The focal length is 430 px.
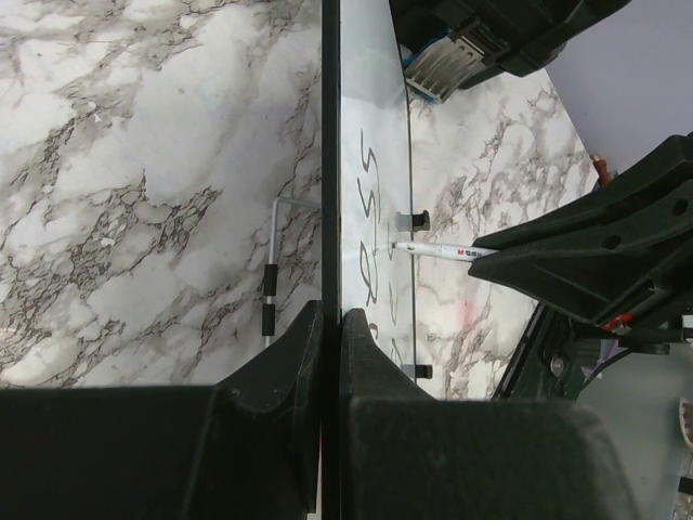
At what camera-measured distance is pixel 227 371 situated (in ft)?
1.068

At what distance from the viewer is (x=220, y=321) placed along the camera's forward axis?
0.326 m

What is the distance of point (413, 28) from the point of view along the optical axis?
0.424m

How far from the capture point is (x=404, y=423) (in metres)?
0.033

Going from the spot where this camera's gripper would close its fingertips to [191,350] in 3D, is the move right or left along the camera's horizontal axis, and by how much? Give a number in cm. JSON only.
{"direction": "left", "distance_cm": 11.0}

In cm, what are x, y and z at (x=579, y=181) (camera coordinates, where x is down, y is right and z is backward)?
(-13.6, 37.5, -68.5)

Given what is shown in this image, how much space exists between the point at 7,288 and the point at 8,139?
0.093 m

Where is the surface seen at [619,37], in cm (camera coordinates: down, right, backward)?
(-32.8, 38.9, -60.4)

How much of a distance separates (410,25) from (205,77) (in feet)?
0.701

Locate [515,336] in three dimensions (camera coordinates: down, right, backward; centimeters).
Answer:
(9.1, 21.4, -54.2)

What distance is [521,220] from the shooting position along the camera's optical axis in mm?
575

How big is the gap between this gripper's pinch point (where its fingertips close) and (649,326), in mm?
195

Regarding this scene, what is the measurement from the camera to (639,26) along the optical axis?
584 mm

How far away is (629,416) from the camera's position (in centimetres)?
69.9

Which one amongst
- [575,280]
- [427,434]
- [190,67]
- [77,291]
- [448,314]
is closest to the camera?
[427,434]

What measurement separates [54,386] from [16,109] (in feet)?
0.577

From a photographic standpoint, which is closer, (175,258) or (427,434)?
(427,434)

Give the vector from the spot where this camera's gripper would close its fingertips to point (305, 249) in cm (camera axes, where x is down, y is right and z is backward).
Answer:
(-3.2, -3.2, -22.5)

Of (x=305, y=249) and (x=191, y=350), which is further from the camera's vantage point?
(x=305, y=249)

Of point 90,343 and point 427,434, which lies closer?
point 427,434

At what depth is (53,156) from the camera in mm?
274

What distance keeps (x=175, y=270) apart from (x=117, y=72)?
148 millimetres

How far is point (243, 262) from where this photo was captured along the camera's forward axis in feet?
1.120

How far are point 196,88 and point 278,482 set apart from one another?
34.1 centimetres

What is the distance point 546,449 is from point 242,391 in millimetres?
57

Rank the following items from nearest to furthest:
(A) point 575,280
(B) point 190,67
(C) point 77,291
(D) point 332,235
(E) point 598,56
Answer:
1. (D) point 332,235
2. (A) point 575,280
3. (C) point 77,291
4. (B) point 190,67
5. (E) point 598,56

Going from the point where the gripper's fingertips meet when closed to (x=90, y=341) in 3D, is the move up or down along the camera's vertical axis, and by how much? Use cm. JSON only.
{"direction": "down", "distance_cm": 3.2}
